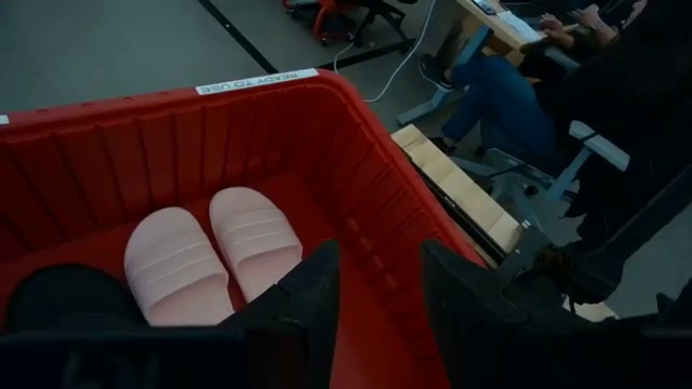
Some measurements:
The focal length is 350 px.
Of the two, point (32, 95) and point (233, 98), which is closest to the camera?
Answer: Point (233, 98) is closer to the camera.
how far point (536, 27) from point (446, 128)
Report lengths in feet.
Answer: It's about 2.1 feet.
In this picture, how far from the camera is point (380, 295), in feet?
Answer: Roughly 1.7 feet from the viewpoint.
